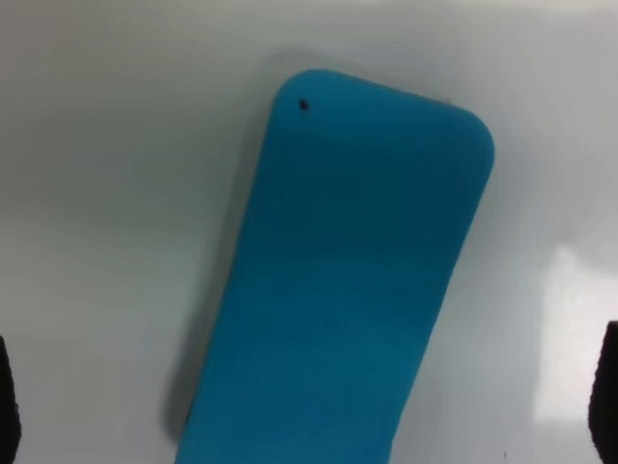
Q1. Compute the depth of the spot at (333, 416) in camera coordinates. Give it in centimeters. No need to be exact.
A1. Around 17 centimeters.

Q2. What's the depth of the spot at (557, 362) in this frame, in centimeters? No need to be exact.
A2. Roughly 17 centimeters from the viewpoint.

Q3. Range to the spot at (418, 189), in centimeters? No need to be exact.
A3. It's about 16 centimeters away.

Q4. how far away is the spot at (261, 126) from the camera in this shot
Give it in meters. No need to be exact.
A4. Roughly 0.17 meters from the viewpoint.

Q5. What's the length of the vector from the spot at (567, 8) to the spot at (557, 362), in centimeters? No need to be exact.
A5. They're about 8 centimeters apart.

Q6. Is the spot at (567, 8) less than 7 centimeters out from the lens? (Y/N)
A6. N.

